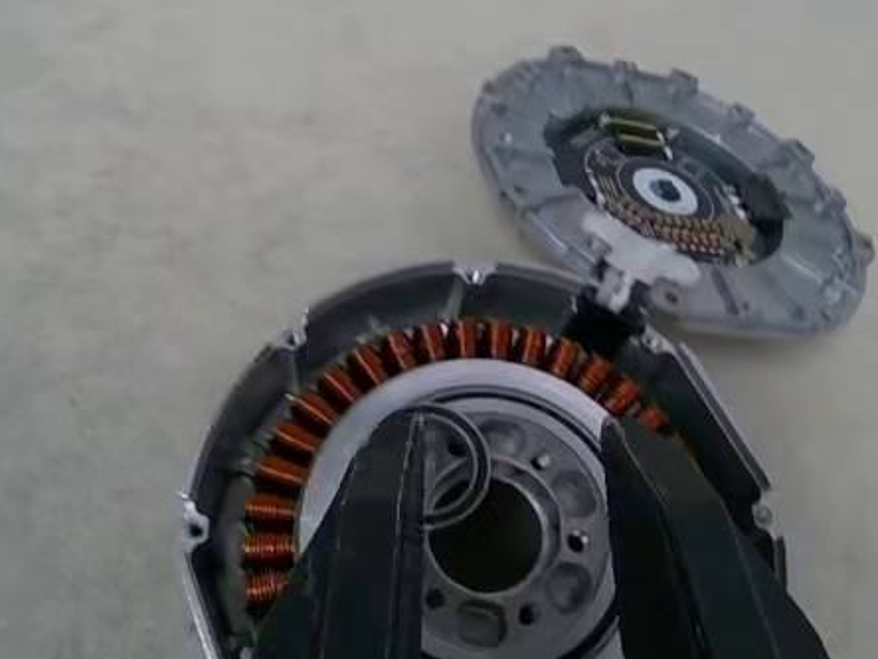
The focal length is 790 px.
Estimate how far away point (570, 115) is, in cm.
15.5
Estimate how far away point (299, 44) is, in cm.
18.5
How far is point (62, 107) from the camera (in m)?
0.162
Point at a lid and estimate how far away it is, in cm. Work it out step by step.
Location: (701, 220)
Edge pixels: (473, 142), (872, 250)
Span in pixels = √((872 - 473)² + (250 - 142)²) = 413 px
Real span ≈ 8.1 cm
Distance from the camera = focal length · real span / span in pixels = 790 · 8.1 / 413 = 15.5 cm
